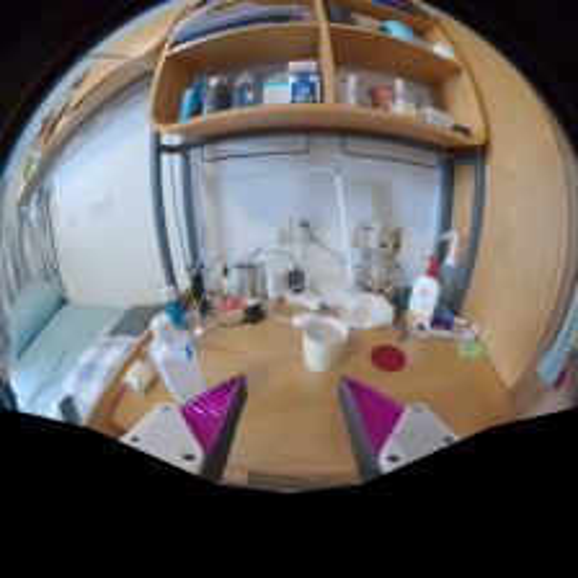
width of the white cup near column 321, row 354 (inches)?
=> 3.0 inches.
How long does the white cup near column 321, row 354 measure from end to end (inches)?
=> 4.3 inches.
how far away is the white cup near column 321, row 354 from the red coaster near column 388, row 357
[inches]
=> 6.7 inches.
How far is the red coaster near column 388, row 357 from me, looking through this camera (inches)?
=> 17.8 inches.
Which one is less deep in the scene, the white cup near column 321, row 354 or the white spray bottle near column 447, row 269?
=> The white cup.
